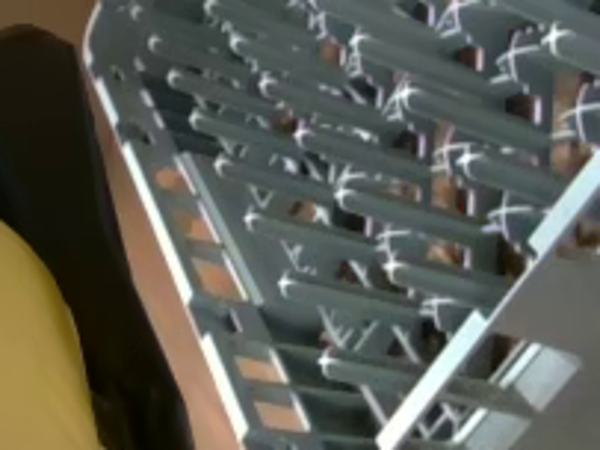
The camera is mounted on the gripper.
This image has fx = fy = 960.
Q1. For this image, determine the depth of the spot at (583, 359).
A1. 36.2 cm.

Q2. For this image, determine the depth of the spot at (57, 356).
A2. 10.6 cm.

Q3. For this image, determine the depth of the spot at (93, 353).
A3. 12.5 cm.

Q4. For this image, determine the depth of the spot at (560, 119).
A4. 45.5 cm.

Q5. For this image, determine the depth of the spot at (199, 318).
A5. 50.1 cm.

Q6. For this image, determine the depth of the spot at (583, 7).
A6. 46.1 cm.

